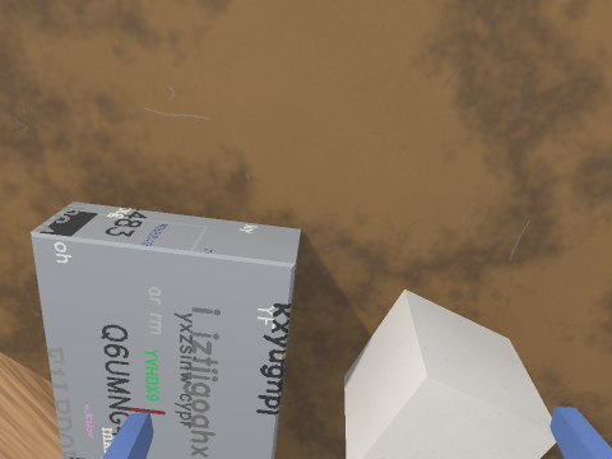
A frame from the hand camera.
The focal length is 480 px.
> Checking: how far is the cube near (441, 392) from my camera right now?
About 4.4 inches
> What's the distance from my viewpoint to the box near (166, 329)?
About 5.1 inches
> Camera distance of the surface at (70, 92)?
About 5.0 inches
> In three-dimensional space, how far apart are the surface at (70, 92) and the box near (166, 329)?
About 2.7 inches
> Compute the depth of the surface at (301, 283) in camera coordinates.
About 5.8 inches
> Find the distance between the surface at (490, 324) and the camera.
About 5.9 inches
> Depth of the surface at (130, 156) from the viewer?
About 5.2 inches
